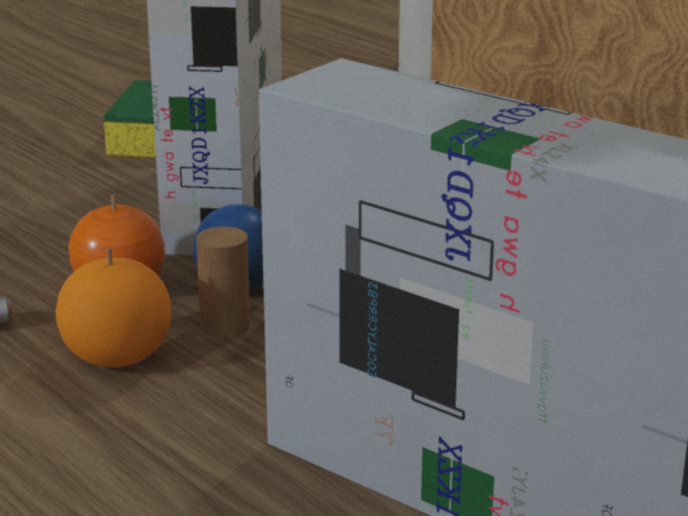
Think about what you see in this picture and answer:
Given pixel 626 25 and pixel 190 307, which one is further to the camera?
pixel 190 307

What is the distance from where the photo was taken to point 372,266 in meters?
0.663

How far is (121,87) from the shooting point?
129.4 centimetres

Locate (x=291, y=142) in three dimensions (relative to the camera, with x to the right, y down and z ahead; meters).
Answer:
(-0.025, -0.054, 0.669)

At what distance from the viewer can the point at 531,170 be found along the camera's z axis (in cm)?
58.9

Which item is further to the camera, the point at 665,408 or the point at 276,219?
the point at 276,219

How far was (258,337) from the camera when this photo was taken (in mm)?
861

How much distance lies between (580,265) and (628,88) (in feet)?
0.494

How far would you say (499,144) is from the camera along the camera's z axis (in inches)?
23.76

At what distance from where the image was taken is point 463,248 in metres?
0.625

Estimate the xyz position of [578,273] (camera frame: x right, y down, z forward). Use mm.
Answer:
(97, 7, 592)

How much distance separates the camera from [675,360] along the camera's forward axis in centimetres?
57.6

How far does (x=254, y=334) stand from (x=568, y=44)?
0.268 m

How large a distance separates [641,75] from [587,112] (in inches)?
1.57

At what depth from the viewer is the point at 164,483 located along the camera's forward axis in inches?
28.37

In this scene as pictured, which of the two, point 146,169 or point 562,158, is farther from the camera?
point 146,169

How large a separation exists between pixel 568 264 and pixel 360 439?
6.57 inches
